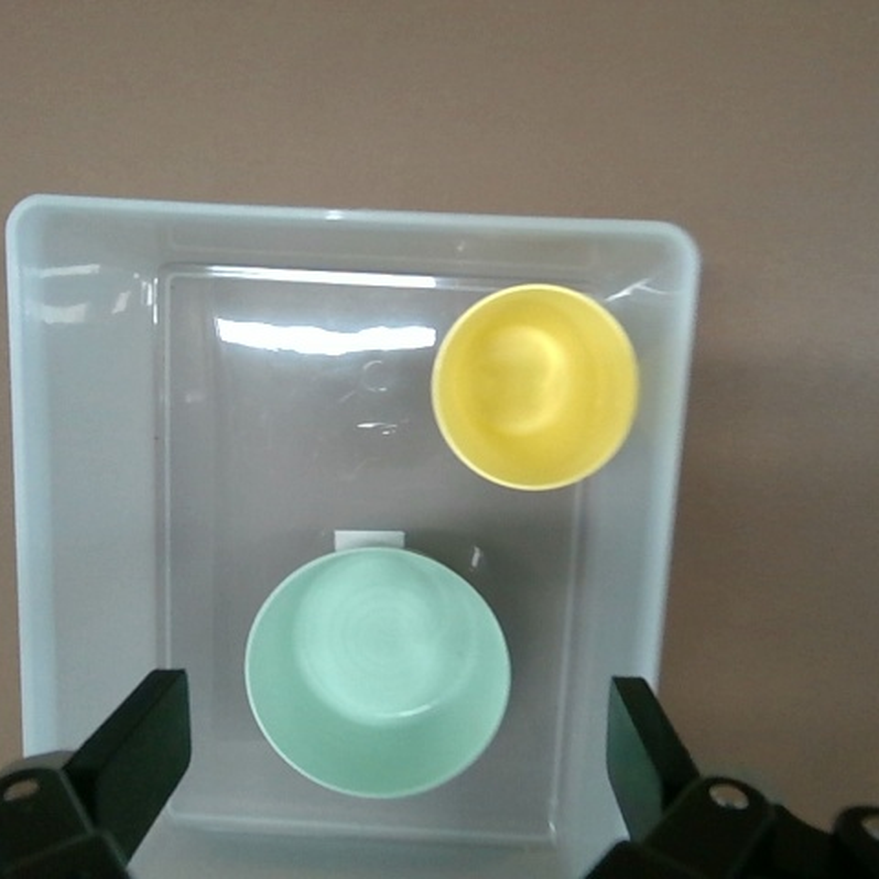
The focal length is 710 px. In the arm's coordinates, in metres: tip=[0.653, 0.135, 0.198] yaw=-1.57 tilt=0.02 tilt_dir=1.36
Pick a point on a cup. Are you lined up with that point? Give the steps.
Cup: pixel (535, 385)
Going straight down, the gripper lands at: (434, 537)
Offset right in the picture ≈ 0.051 m
Offset up in the picture ≈ 0.076 m
Picture right, in the arm's axes = (cos(yaw), sin(yaw)) = (cos(-1.57), sin(-1.57)) = (0.001, -1.000)
Picture up, in the arm's axes = (-sin(yaw), cos(yaw)) = (1.000, 0.001)
Move = offset right × picture right + offset up × picture up = 0.051 × (0.001, -1.000) + 0.076 × (1.000, 0.001) = (0.076, -0.051) m
New position = tip + move = (0.653, 0.135) + (0.076, -0.051) = (0.729, 0.084) m
Distance to move = √(0.076² + (-0.051)²) = 0.092 m
Lined up (within 0.02 m)? 0.092 ≥ 0.02, so no
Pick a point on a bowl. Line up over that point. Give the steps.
Bowl: pixel (379, 669)
Going straight down, the gripper lands at: (434, 537)
Offset right in the picture ≈ -0.029 m
Offset up in the picture ≈ -0.069 m
Picture right, in the arm's axes = (cos(yaw), sin(yaw)) = (cos(-1.57), sin(-1.57)) = (0.001, -1.000)
Picture up, in the arm's axes = (-sin(yaw), cos(yaw)) = (1.000, 0.001)
Move = offset right × picture right + offset up × picture up = -0.029 × (0.001, -1.000) + (-0.069) × (1.000, 0.001) = (-0.069, 0.029) m
New position = tip + move = (0.653, 0.135) + (-0.069, 0.029) = (0.584, 0.164) m
Distance to move = √((-0.069)² + 0.029²) = 0.075 m
Lined up already (within 0.02 m)? 0.075 ≥ 0.02, so no
